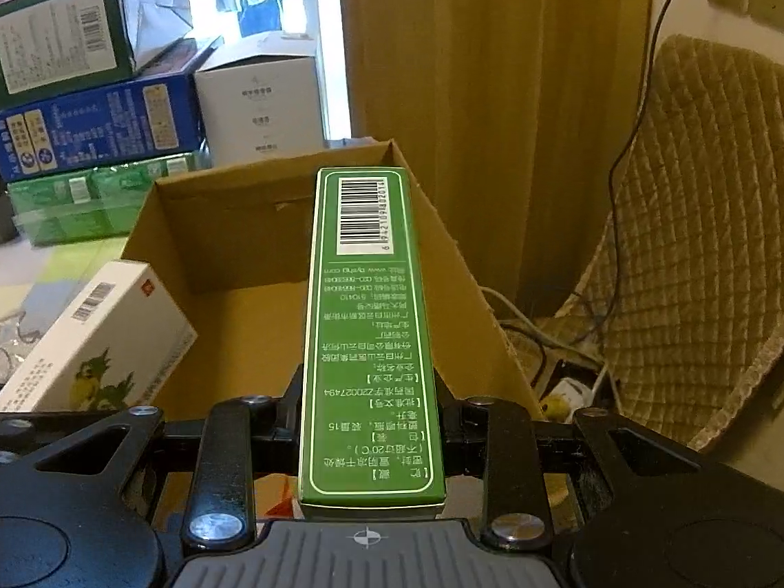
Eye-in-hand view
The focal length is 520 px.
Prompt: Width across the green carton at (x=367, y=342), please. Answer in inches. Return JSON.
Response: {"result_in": 1.1}

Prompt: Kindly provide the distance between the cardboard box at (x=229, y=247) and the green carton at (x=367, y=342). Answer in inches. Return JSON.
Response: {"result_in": 14.6}

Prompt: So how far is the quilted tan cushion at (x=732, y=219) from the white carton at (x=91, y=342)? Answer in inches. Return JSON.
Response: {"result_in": 25.7}

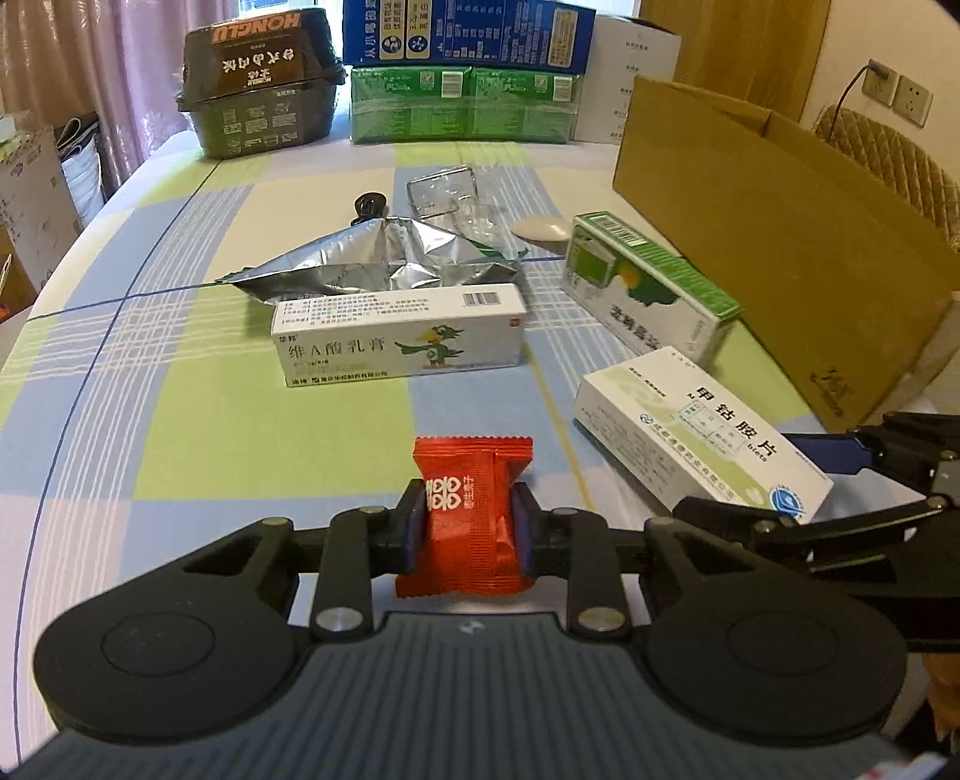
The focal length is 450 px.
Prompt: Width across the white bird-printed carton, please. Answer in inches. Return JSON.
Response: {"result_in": 1.8}

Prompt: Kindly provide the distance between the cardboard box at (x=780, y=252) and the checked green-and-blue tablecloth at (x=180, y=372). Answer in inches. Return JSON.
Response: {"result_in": 15.2}

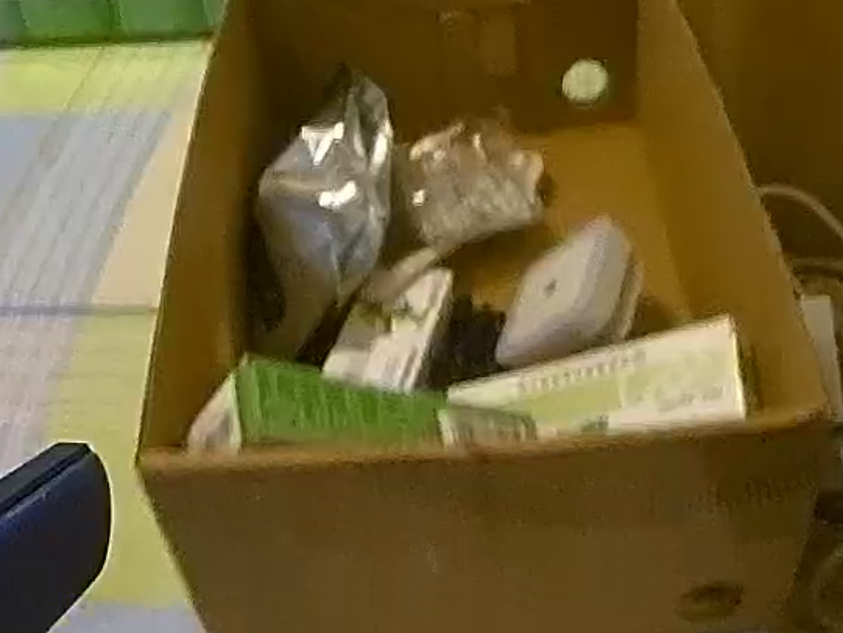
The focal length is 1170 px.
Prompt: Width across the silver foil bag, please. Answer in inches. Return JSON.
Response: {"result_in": 2.6}

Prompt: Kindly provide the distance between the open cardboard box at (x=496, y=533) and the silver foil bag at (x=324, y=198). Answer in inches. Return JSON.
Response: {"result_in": 9.2}

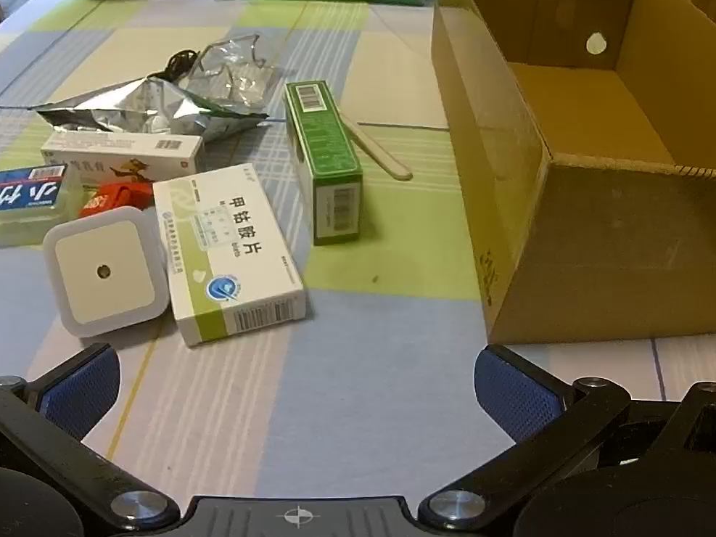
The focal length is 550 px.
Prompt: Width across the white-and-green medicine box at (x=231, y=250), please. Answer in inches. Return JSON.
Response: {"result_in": 2.8}

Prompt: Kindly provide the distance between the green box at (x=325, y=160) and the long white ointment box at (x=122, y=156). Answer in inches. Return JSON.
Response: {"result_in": 5.8}

